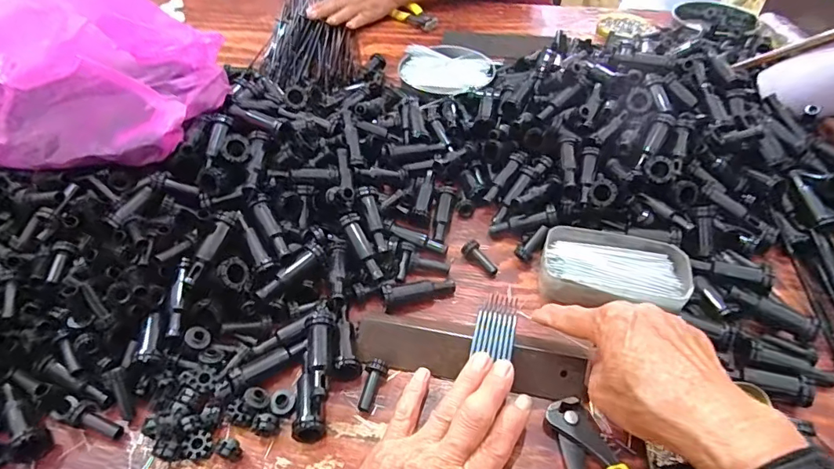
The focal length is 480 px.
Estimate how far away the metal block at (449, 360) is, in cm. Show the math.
Opposite edges: (357, 332), (584, 378)
Physical span ~ 18.2 cm
Apparent span = sqrt((584 - 357)**2 + (378 - 332)**2) = 232 px
Distance from the camera = focal length * physical span / apparent span = 480 * 18.2 / 232 = 37.7 cm
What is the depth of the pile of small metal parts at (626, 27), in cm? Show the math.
Opposite edges: (596, 26), (655, 26)
Physical span ~ 9.8 cm
Apparent span = 655 - 596 = 59 px
Distance from the camera = focal length * physical span / apparent span = 480 * 9.8 / 59 = 79.7 cm
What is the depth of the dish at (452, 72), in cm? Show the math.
Opposite edges: (397, 69), (496, 71)
Physical span ~ 13.8 cm
Apparent span = sqrt((496 - 397)**2 + (71 - 69)**2) = 99 px
Distance from the camera = focal length * physical span / apparent span = 480 * 13.8 / 99 = 66.9 cm
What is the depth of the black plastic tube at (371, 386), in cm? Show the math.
Opposite edges: (379, 358), (366, 413)
Physical span ~ 4.3 cm
Apparent span = sqrt((379 - 366)**2 + (413 - 358)**2) = 57 px
Distance from the camera = focal length * physical span / apparent span = 480 * 4.3 / 57 = 36.2 cm
